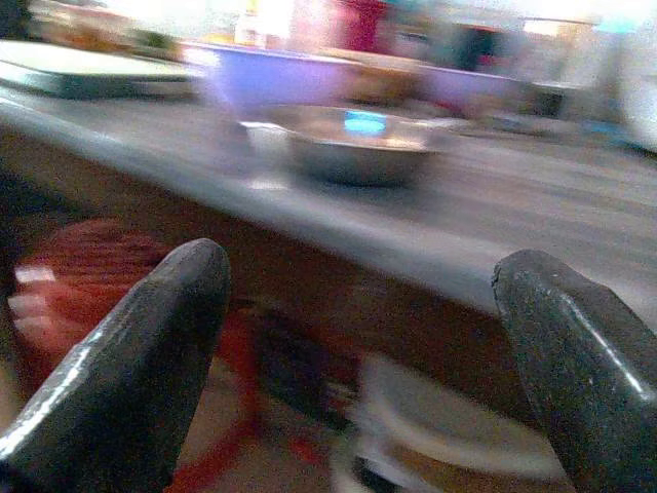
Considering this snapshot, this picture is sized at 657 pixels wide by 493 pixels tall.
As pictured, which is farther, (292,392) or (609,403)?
(292,392)

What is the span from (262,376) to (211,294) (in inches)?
36.35

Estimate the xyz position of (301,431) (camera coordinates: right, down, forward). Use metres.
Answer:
(-0.057, 0.417, 0.903)

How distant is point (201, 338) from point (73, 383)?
26 mm

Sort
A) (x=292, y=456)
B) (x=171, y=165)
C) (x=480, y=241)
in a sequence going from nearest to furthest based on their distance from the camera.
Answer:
1. (x=480, y=241)
2. (x=171, y=165)
3. (x=292, y=456)

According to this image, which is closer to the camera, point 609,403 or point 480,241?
point 609,403

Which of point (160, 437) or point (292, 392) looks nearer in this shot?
point (160, 437)

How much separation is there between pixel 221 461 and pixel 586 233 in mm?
810

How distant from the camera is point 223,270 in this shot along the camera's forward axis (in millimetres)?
94

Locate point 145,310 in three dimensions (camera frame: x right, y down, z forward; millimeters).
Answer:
(-29, 11, 66)

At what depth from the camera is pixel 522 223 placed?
245 mm

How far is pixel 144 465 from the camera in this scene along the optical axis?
0.062m

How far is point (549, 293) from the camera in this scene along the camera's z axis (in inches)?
3.00

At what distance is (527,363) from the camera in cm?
8.5

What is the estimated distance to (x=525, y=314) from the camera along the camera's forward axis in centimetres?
8.5

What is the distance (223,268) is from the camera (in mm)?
95

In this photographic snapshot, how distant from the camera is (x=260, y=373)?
94.9 centimetres

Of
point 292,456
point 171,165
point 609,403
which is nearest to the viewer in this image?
point 609,403

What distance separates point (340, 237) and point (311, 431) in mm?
817

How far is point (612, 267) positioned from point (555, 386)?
0.523 ft

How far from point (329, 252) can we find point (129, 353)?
0.496 ft

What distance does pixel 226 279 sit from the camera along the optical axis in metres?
0.098

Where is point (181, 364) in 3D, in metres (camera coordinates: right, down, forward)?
(-0.025, 0.021, 0.070)
